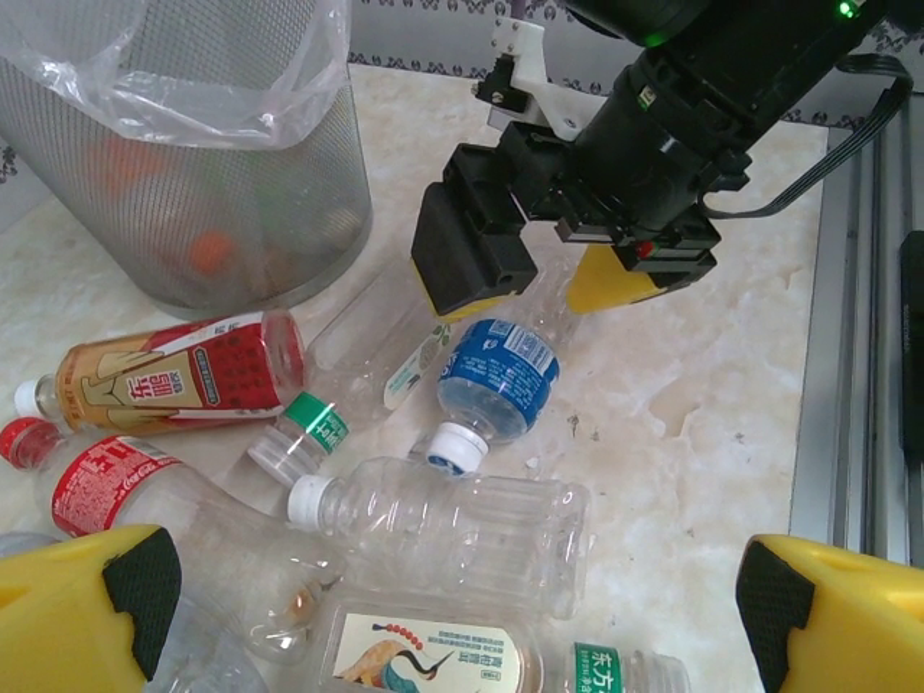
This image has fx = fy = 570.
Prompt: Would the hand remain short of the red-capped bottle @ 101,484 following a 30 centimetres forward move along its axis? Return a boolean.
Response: False

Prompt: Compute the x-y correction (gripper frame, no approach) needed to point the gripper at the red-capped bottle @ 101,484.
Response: Left 18.9 centimetres, then down 12.3 centimetres

